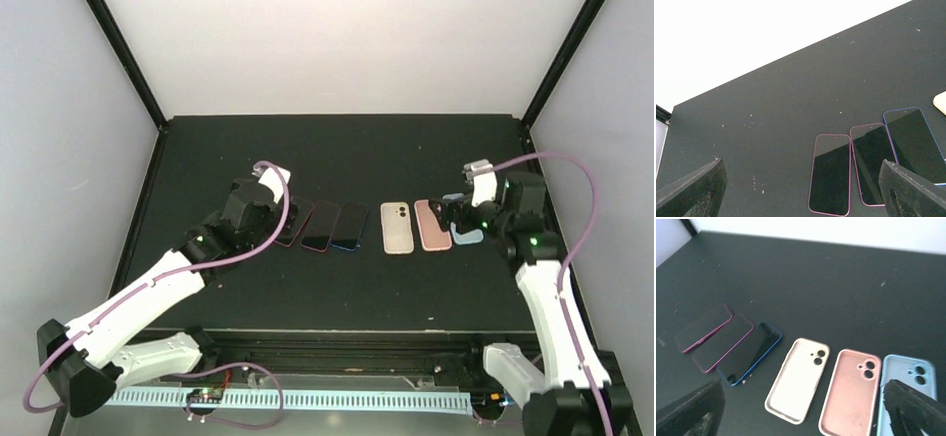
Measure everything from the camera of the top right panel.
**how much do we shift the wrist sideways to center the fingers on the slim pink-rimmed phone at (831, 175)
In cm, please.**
5.2 cm right

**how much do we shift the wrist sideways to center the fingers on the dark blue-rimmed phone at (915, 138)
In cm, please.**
20.5 cm right

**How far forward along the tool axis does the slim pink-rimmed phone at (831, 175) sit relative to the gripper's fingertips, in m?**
0.175 m

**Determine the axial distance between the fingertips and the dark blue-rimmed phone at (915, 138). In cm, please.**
20.0 cm

